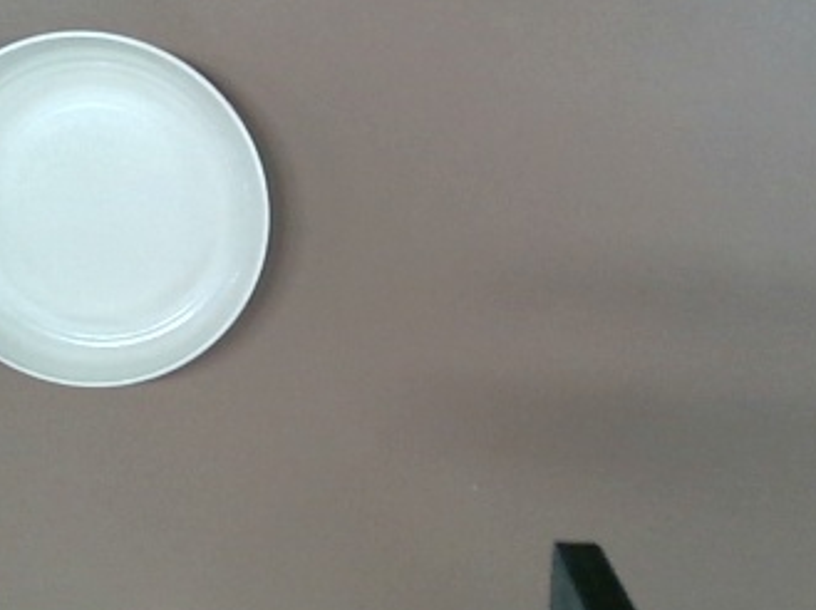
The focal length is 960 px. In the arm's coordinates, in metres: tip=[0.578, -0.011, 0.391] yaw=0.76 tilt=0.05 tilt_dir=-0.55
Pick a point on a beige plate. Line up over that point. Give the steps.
Beige plate: at (90, 209)
Where the gripper would land: (307, 208)
Error right in the image ≈ -0.123 m
Error up in the image ≈ 0.001 m
Image right, in the arm's axes = (cos(yaw), sin(yaw)) = (cos(0.76), sin(0.76)) = (0.725, 0.689)
Image up, in the arm's axes = (-sin(yaw), cos(yaw)) = (-0.689, 0.725)
Move = error right * image right + error up * image up = -0.123 * (0.725, 0.689) + 0.001 * (-0.689, 0.725) = (-0.090, -0.084) m
Target = tip + move = (0.578, -0.011) + (-0.090, -0.084) = (0.488, -0.095) m
Length of the move = sqrt((-0.090)^2 + (-0.084)^2) = 0.123 m
Lined up already (within 0.02 m)? 0.123 >= 0.02, so no
